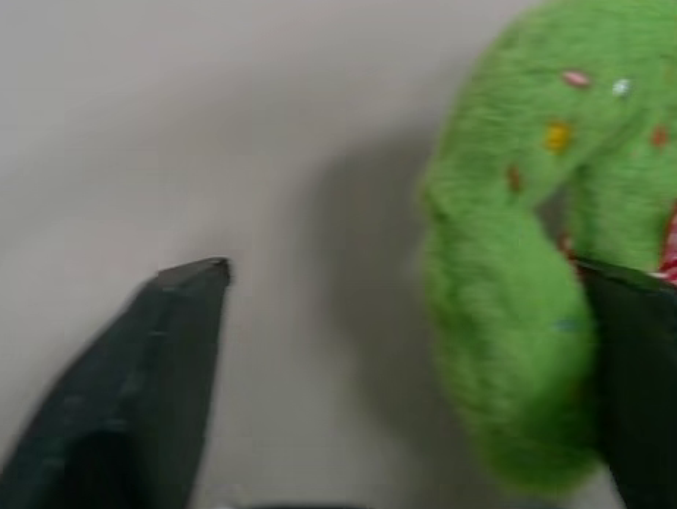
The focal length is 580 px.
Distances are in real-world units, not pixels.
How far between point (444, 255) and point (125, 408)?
4.9 cm

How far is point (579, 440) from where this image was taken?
8.5 cm

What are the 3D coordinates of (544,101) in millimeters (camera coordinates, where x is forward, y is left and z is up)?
(82, -30, 22)

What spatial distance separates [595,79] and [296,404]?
76 millimetres

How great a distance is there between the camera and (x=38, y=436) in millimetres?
62

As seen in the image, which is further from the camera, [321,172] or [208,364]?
[321,172]

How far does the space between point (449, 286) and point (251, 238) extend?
5.3 cm

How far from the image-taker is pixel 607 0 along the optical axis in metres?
0.09

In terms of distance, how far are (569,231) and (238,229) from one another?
68 millimetres

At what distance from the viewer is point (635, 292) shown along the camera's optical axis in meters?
0.08

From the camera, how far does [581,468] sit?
8.7 cm

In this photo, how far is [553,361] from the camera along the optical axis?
0.274 feet

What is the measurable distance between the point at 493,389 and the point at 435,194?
0.100ft

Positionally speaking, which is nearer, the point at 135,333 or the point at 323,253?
the point at 135,333

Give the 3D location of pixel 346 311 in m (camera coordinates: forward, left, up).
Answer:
(0.117, -0.002, -0.011)

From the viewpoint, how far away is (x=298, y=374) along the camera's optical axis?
11.3 centimetres

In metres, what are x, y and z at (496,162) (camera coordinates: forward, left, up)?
(0.085, -0.023, 0.014)

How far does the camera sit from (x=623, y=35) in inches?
3.40

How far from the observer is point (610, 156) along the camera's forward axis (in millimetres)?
95
